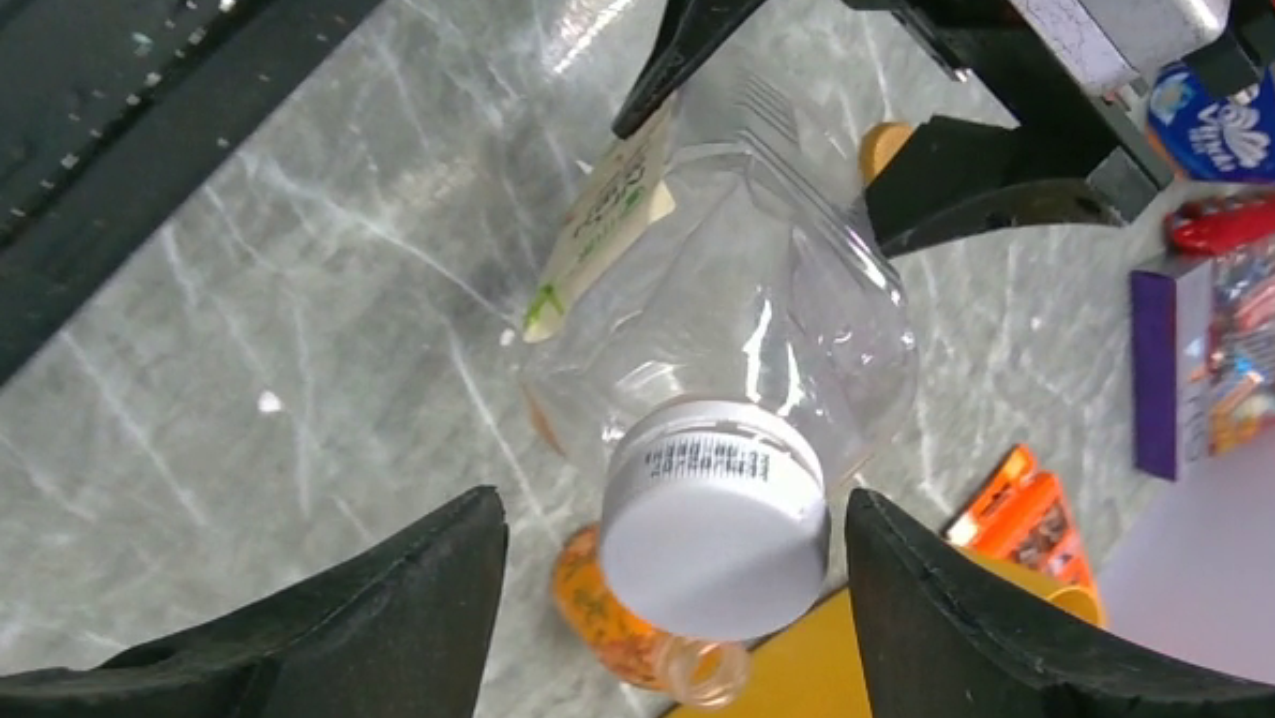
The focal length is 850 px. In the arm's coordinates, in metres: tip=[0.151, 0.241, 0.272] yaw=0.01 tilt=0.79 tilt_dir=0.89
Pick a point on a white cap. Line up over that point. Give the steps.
White cap: pixel (716, 511)
Going straight down, the gripper lands at: (671, 509)
Gap right in the image ≈ 0.002 m
Gap up in the image ≈ 0.003 m
Image right, in the arm's axes = (cos(yaw), sin(yaw)) = (cos(0.01), sin(0.01)) = (1.000, 0.010)
Image up, in the arm's axes = (-sin(yaw), cos(yaw)) = (-0.010, 1.000)
Move = gap right × image right + gap up × image up = 0.002 × (1.000, 0.010) + 0.003 × (-0.010, 1.000) = (0.002, 0.003) m
New position = tip + move = (0.151, 0.241) + (0.002, 0.003) = (0.153, 0.244) m
Distance to move = √(0.002² + 0.003²) = 0.004 m
Already lined up (within 0.02 m)? 0.004 < 0.02, so yes
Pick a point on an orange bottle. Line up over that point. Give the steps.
Orange bottle: pixel (697, 671)
Going straight down, the gripper lands at: (671, 509)
Gap right in the image ≈ 0.103 m
Gap up in the image ≈ -0.163 m
Image right, in the arm's axes = (cos(yaw), sin(yaw)) = (cos(0.01), sin(0.01)) = (1.000, 0.010)
Image up, in the arm's axes = (-sin(yaw), cos(yaw)) = (-0.010, 1.000)
Move = gap right × image right + gap up × image up = 0.103 × (1.000, 0.010) + (-0.163) × (-0.010, 1.000) = (0.105, -0.162) m
New position = tip + move = (0.151, 0.241) + (0.105, -0.162) = (0.256, 0.079) m
Distance to move = √(0.105² + (-0.162)²) = 0.193 m
Already lined up (within 0.02 m)? 0.193 ≥ 0.02, so no
